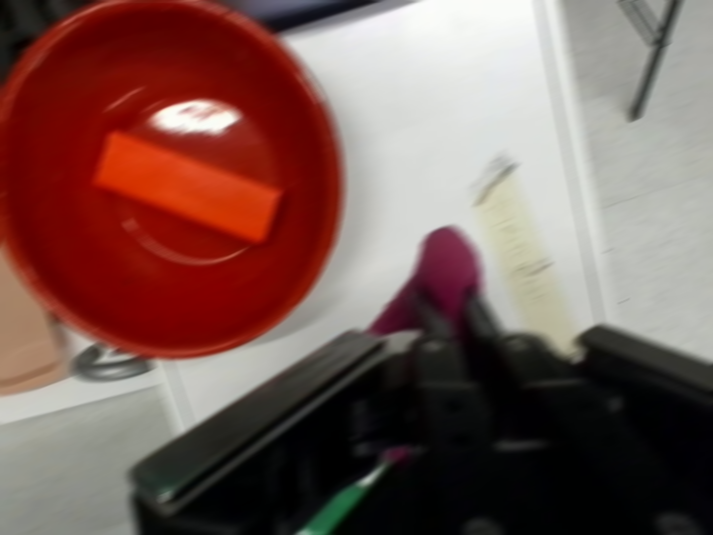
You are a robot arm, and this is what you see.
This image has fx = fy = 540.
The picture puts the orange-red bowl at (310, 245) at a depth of 26.2 cm.
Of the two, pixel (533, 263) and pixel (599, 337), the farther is pixel (533, 263).
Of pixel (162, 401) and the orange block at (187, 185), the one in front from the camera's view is the orange block at (187, 185).
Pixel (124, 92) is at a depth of 26.6 cm.
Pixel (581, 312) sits 29.6 cm from the camera.
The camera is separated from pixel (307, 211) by 27.1 cm.
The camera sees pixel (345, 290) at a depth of 30.2 cm.
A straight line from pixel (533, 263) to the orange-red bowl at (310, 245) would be 12.1 cm long.
